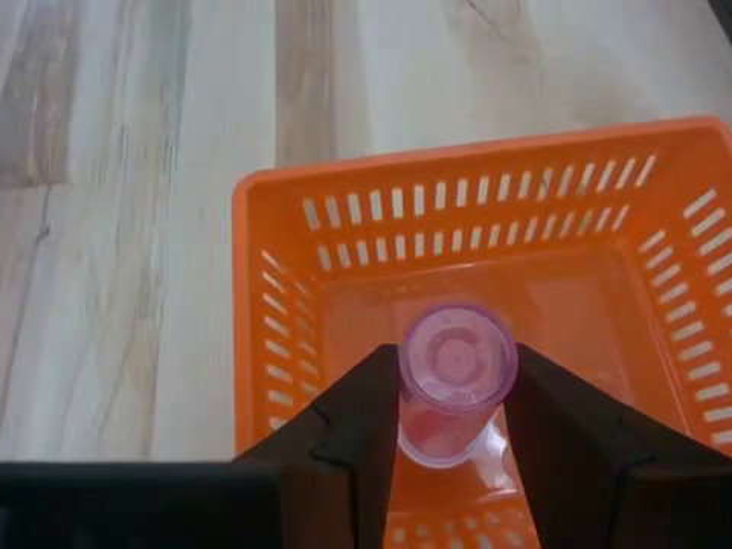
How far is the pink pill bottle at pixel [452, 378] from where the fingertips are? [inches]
0.6 in.
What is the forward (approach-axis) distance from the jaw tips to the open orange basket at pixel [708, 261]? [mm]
56 mm.
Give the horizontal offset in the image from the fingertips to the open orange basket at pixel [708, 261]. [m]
Right by 0.088 m.
